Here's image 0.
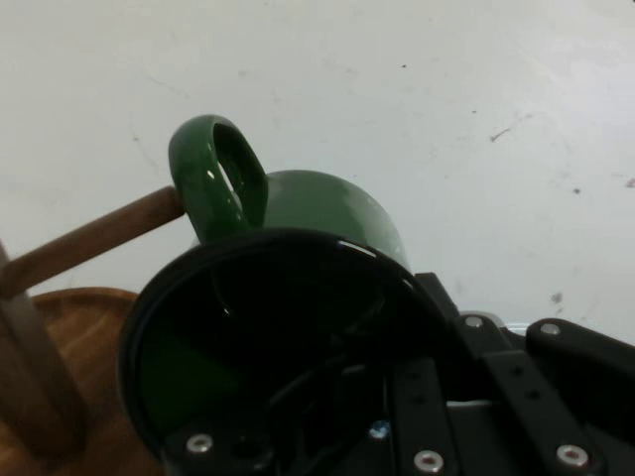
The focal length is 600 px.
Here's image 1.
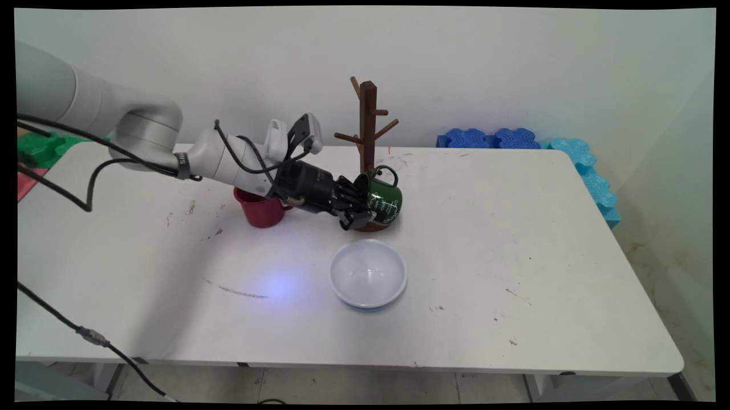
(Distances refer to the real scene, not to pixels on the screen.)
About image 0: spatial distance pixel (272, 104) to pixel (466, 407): 36.8 cm
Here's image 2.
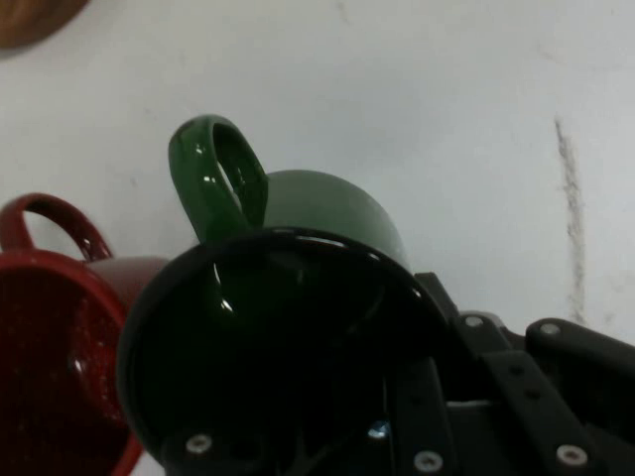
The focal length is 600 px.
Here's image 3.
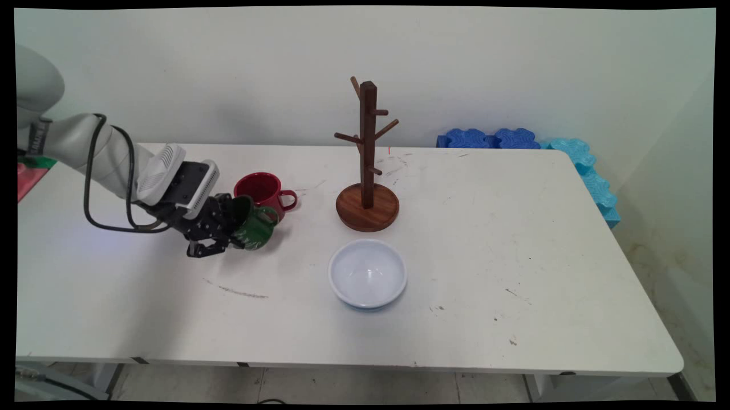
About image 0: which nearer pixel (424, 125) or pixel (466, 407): Pixel (466, 407)
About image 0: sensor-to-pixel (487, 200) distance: 42.4 cm
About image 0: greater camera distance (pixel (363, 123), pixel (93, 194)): Pixel (363, 123)
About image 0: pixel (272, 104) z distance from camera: 45.4 cm
